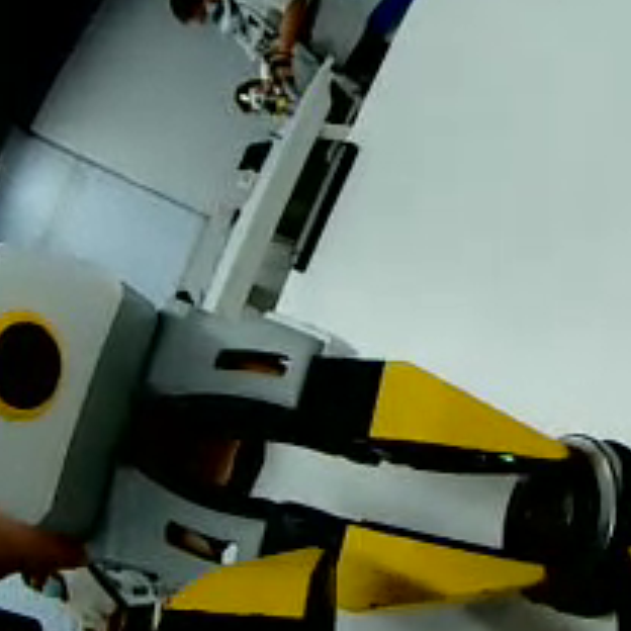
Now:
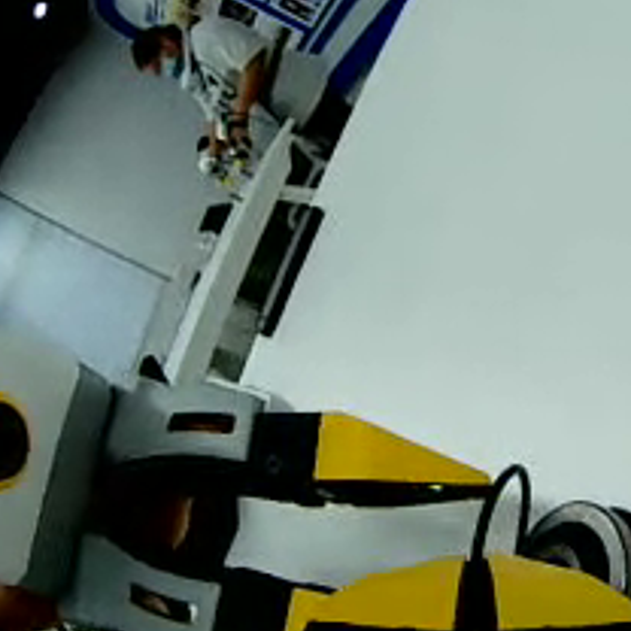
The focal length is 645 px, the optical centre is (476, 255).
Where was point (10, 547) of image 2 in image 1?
[34, 481]
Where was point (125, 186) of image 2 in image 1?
[165, 127]
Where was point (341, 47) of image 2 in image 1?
out of view
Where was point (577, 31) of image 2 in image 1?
out of view
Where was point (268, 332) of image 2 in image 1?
[301, 267]
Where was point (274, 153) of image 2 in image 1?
[314, 91]
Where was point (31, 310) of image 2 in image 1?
[71, 248]
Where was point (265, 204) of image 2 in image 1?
[305, 141]
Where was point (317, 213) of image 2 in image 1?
[352, 149]
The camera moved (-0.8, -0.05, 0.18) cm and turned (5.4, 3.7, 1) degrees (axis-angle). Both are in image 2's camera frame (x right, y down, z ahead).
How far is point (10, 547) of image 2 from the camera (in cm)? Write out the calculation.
In image 1: (34, 481)
Lens distortion: too large to triangulate
Depth ≈ 12.7 cm
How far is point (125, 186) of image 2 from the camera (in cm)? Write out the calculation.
In image 1: (165, 127)
Lens distortion: too large to triangulate
Depth ≈ 382.6 cm
